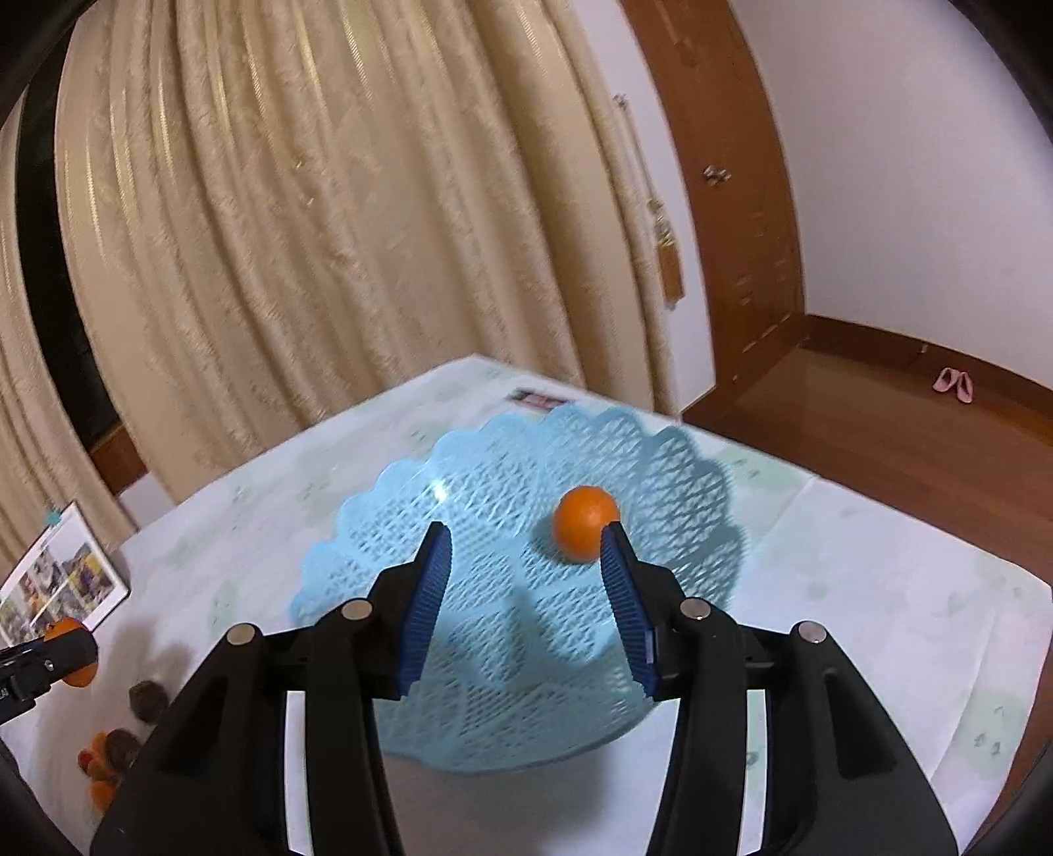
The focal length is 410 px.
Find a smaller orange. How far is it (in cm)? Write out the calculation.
Position in the image: (586, 509)
Opposite edges: (563, 555), (602, 489)
Span in pixels = √((602 − 563)² + (555 − 489)²) = 77 px
Physical span ≈ 4.0 cm
Depth = focal length × physical span ÷ span in pixels = 410 × 4.0 ÷ 77 = 21.3 cm
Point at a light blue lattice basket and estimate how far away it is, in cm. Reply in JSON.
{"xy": [528, 679], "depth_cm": 16.0}
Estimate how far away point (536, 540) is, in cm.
23.4
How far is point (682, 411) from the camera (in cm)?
138.5
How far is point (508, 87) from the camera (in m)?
0.655
